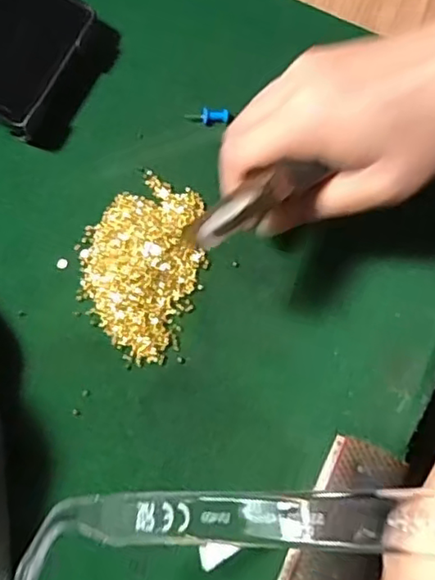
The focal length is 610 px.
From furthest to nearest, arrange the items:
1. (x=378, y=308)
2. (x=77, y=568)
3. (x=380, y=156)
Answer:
(x=378, y=308) > (x=77, y=568) > (x=380, y=156)

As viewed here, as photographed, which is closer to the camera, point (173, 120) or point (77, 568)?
point (77, 568)

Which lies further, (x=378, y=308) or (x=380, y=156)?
(x=378, y=308)

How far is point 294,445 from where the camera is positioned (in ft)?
0.964

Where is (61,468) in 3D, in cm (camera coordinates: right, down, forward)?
(-7.1, 8.0, 28.1)

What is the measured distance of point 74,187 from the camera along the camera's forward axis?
0.982 ft

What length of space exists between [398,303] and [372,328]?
0.018 meters

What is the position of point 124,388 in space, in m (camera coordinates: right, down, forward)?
(-0.044, 0.045, 0.288)

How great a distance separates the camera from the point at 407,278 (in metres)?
0.309

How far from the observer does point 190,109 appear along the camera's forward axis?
1.013ft

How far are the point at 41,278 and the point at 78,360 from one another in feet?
0.142

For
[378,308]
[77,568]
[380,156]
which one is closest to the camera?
[380,156]

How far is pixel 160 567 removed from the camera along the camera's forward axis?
0.283m

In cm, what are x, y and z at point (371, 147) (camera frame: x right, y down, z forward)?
(5.5, -5.3, 22.5)

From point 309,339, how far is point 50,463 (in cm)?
13.3

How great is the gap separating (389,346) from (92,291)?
0.143m

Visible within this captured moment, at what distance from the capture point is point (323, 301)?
0.999 ft

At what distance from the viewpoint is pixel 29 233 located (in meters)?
0.292

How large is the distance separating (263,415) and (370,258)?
9.2 centimetres

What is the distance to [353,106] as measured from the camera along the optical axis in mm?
222

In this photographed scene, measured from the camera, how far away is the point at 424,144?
22.6 centimetres

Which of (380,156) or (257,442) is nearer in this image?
(380,156)

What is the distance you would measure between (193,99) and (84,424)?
0.558 feet
